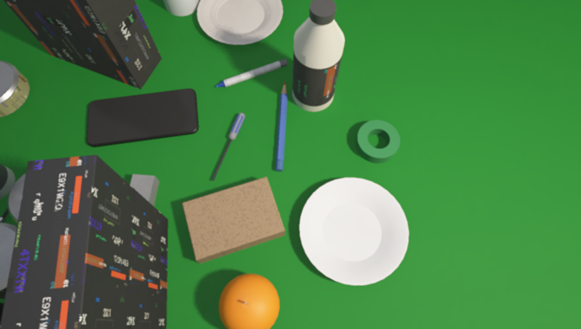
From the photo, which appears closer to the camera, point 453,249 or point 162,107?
point 453,249

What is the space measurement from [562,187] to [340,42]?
0.375 metres

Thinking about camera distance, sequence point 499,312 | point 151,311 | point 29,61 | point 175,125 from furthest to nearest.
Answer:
point 29,61
point 175,125
point 499,312
point 151,311

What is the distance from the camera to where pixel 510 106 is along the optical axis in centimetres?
59.4

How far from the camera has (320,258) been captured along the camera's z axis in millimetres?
488

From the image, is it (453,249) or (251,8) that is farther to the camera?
(251,8)

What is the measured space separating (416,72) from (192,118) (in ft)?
1.182

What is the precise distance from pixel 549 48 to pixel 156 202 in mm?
669

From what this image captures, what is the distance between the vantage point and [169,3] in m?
0.636

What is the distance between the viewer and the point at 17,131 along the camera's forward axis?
0.569 m

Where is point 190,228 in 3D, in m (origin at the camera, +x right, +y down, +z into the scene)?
(-0.127, 0.081, 0.487)

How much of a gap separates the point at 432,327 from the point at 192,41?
1.802ft

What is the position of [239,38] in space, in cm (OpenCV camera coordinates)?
(-8.3, -20.4, 62.5)

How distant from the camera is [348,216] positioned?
520 mm

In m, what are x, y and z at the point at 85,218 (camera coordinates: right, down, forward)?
(-0.161, 0.043, 0.301)

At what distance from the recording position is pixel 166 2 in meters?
0.639

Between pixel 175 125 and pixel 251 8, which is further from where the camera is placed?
pixel 251 8

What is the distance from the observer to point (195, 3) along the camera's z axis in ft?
2.137

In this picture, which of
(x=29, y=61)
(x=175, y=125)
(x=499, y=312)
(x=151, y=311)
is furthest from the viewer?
(x=29, y=61)

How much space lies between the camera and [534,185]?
1.784ft

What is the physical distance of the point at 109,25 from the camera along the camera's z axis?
19.03 inches

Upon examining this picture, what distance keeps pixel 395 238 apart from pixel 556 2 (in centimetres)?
53.6

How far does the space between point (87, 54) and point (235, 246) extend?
35.8 centimetres
